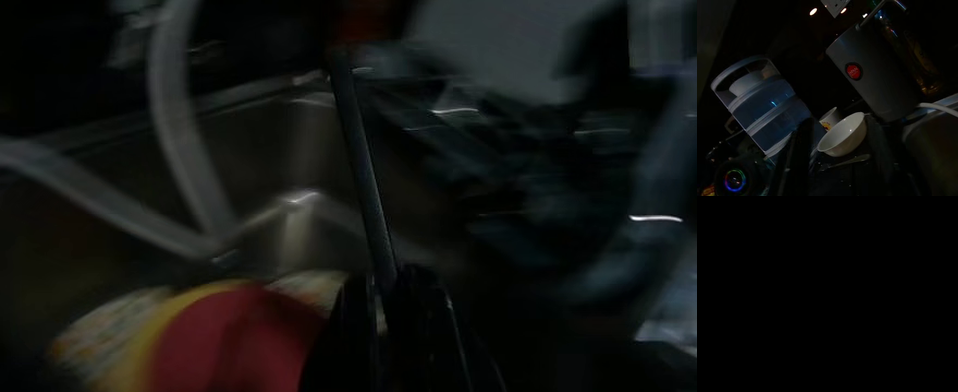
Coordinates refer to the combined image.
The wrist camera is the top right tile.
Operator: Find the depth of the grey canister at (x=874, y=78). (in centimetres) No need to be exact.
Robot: approx. 39 centimetres
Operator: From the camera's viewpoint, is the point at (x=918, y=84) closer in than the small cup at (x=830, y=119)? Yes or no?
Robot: yes
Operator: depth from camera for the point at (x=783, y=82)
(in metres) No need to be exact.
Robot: approx. 0.66 metres
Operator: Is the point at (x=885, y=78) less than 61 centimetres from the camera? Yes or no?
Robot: yes
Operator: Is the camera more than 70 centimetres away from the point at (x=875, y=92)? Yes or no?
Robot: no
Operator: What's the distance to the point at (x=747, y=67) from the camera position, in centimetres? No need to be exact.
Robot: approx. 57 centimetres
